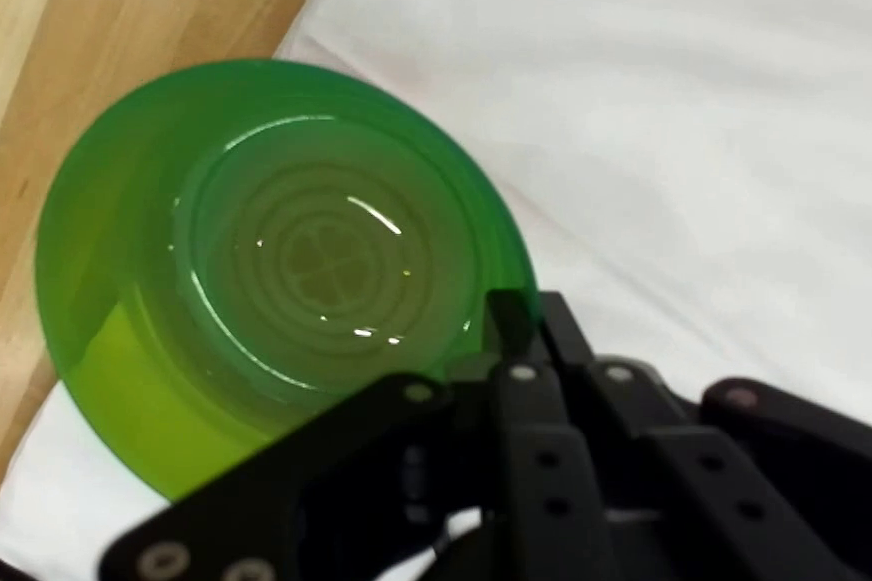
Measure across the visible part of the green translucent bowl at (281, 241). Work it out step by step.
Real span ≈ 12.2 cm
Opposite edges: (48, 344), (462, 151)
Apparent span = √((462 − 48)² + (344 − 151)²) = 457 px
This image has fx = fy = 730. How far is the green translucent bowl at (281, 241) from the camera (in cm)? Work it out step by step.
Distance = focal length × real span / apparent span = 730 × 12.2 / 457 = 19.5 cm
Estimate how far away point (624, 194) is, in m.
0.272
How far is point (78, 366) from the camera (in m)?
0.198
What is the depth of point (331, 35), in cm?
27.1
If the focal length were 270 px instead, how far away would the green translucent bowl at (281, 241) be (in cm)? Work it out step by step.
Distance = focal length × real span / apparent span = 270 × 12.2 / 457 = 7.2 cm
